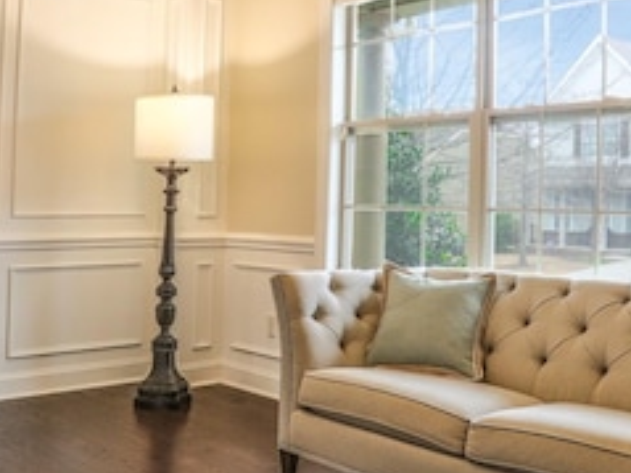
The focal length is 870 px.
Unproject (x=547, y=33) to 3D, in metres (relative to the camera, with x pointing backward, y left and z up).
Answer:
(-3.73, -0.93, 0.82)

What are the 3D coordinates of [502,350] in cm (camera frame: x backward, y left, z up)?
(-320, -66, -41)

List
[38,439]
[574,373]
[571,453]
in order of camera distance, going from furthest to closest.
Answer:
1. [38,439]
2. [574,373]
3. [571,453]

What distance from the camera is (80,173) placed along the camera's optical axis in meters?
4.79

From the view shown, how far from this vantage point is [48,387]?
465cm

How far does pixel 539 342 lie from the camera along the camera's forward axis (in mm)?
3129

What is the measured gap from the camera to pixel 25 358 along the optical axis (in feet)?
15.0

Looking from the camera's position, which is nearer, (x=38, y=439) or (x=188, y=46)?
(x=38, y=439)

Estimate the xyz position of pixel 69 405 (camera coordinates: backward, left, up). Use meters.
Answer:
(-4.37, 1.27, -0.87)

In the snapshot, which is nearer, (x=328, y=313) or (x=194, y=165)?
(x=328, y=313)

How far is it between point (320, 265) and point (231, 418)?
0.92 m

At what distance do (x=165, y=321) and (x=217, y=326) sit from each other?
2.36 ft

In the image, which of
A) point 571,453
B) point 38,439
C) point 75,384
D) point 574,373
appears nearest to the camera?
point 571,453

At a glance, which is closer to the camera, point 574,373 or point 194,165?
point 574,373

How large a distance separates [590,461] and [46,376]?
10.4 feet

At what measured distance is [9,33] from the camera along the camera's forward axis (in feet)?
14.8

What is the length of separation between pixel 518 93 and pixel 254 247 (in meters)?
1.82

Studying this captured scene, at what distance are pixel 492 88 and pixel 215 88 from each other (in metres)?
1.88

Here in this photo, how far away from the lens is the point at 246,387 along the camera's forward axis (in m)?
5.02

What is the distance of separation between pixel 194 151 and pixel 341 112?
79 cm

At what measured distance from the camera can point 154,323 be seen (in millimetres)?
5083

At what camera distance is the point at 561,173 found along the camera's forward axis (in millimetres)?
3670

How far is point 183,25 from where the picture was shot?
5086mm
